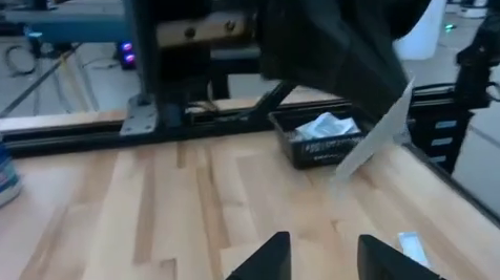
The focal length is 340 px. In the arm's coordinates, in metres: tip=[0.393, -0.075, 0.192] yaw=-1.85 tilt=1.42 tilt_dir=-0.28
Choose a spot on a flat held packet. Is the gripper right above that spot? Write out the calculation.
Flat held packet: at (379, 138)
Spot straight below the gripper: below the image
Error right in the image ≈ 0.032 m
Error up in the image ≈ 0.078 m
Image right, in the arm's axes = (cos(yaw), sin(yaw)) = (cos(-1.85), sin(-1.85)) = (-0.276, -0.961)
Image up, in the arm's axes = (-sin(yaw), cos(yaw)) = (0.961, -0.276)
Move = error right · image right + error up · image up = 0.032 · (-0.276, -0.961) + 0.078 · (0.961, -0.276) = (0.066, -0.052) m
New position = tip + move = (0.393, -0.075) + (0.066, -0.052) = (0.459, -0.127) m
Length of the move = √(0.066² + (-0.052)²) = 0.084 m
Lined up (within 0.02 m)? 0.084 ≥ 0.02, so no
